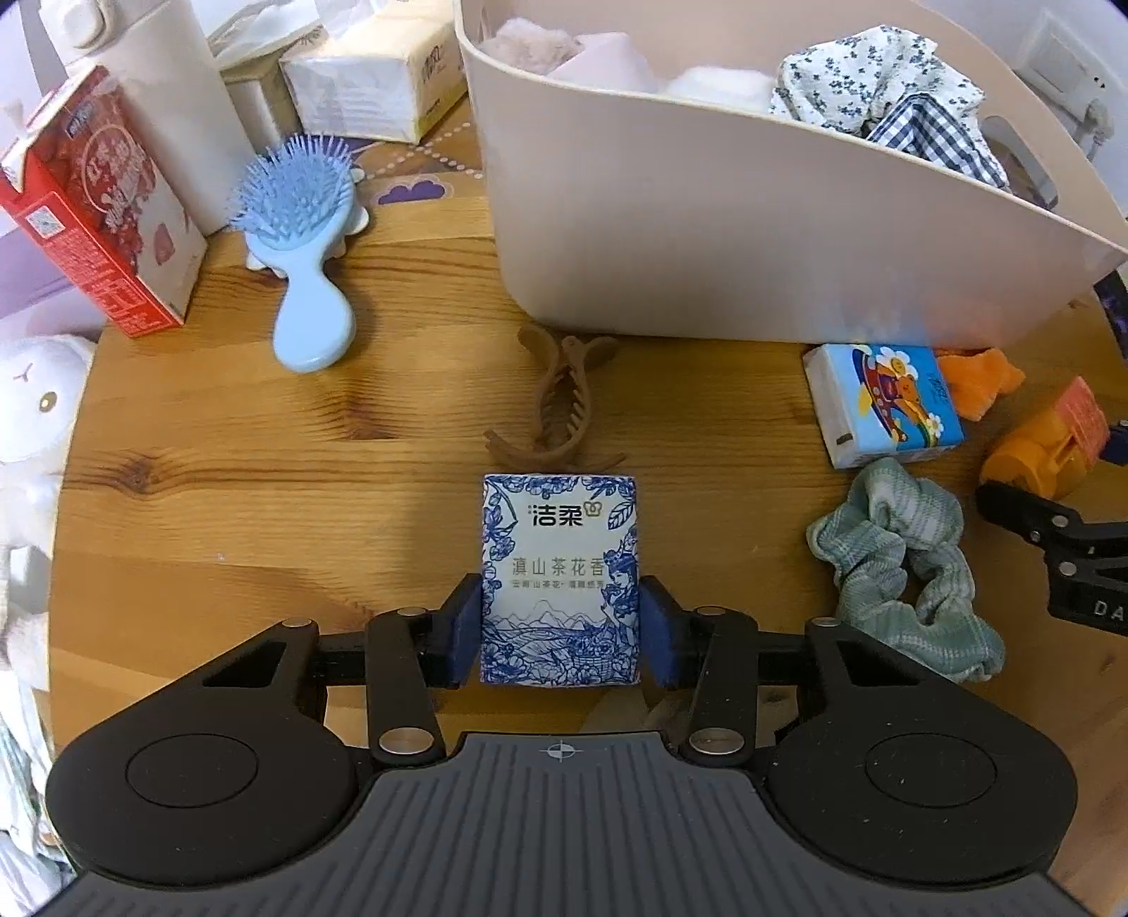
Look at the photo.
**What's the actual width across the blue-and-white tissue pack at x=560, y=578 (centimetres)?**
4.2 cm

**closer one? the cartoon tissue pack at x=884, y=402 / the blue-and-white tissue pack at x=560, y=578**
Going with the blue-and-white tissue pack.

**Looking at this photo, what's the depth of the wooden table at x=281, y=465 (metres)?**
Estimated at 0.184 m.

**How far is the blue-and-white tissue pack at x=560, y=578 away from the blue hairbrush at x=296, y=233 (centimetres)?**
Just about 18.1 cm.

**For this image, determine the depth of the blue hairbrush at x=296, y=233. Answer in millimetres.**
Maybe 193 mm.

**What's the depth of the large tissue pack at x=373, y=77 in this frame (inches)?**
Around 7.8 in.

